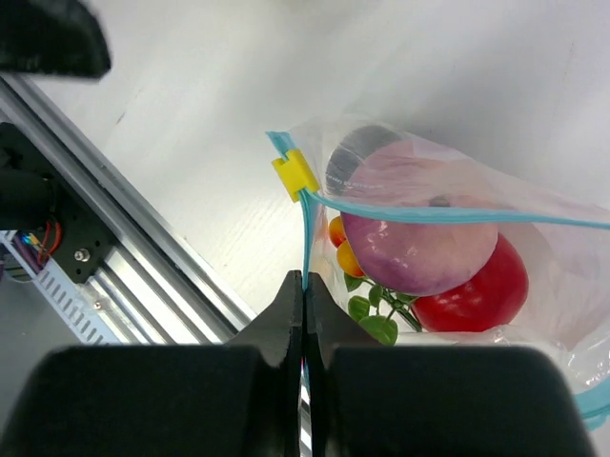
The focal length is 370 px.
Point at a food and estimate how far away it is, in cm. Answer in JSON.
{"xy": [483, 304], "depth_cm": 19.3}
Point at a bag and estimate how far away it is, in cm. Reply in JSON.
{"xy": [454, 238], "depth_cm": 17.9}
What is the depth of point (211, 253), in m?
0.35
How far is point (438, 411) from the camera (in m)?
0.03
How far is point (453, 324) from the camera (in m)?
0.20
